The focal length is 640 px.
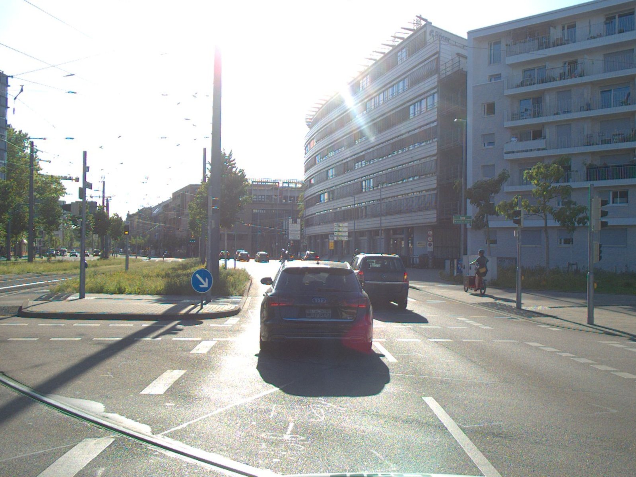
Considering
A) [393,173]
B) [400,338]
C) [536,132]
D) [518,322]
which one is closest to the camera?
[400,338]

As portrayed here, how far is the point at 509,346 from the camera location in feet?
39.1

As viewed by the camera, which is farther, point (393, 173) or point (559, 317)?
point (393, 173)

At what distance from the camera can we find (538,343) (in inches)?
500

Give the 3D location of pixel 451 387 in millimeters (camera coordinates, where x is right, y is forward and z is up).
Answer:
(1563, 7452, -1658)

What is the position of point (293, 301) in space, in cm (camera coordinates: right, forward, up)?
(-36, 942, -87)

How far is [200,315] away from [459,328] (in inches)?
253

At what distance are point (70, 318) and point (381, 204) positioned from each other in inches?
2019

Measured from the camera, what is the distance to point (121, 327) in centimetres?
1428

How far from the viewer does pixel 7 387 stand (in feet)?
24.2

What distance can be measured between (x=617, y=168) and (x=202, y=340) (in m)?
47.9

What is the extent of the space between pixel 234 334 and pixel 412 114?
6133 cm

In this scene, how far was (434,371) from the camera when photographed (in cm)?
878

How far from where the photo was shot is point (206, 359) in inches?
375

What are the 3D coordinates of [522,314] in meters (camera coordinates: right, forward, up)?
(6.44, 19.95, -2.28)

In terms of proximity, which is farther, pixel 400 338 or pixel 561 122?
pixel 561 122

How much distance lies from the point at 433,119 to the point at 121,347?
2255 inches

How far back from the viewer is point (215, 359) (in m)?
9.53

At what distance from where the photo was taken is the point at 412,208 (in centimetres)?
6916

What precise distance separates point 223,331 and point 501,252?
48.0m

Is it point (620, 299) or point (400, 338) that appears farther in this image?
point (620, 299)

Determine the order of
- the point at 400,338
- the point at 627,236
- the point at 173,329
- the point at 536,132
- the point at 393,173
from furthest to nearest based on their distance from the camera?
the point at 393,173 → the point at 536,132 → the point at 627,236 → the point at 173,329 → the point at 400,338

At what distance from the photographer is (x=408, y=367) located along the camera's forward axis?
29.7ft
